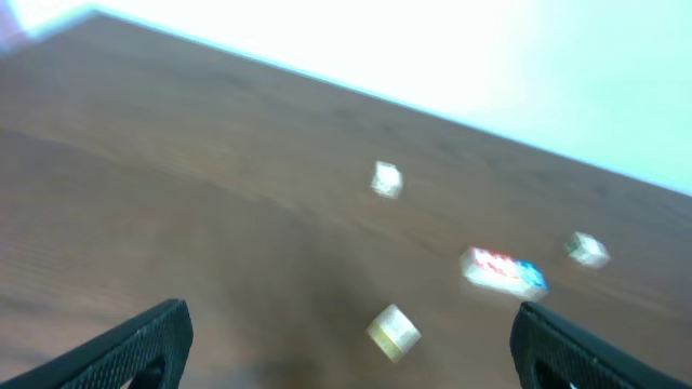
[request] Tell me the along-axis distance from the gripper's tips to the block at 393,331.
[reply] 18.4 cm
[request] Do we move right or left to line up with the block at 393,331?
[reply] right
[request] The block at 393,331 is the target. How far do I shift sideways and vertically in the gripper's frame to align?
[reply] 4.4 cm right, 20.4 cm down
